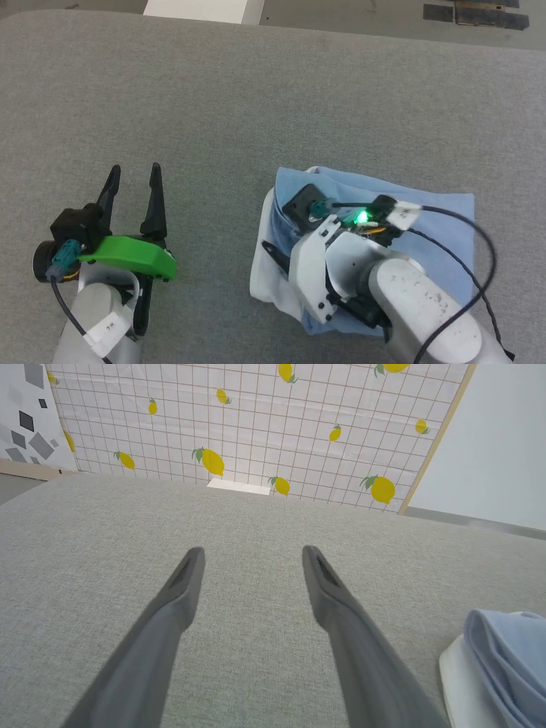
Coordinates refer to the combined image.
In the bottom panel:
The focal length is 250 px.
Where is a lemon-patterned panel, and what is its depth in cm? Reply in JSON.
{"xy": [249, 424], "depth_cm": 76.1}
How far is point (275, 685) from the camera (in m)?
0.167
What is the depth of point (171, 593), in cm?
8.4
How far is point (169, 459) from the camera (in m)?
0.877
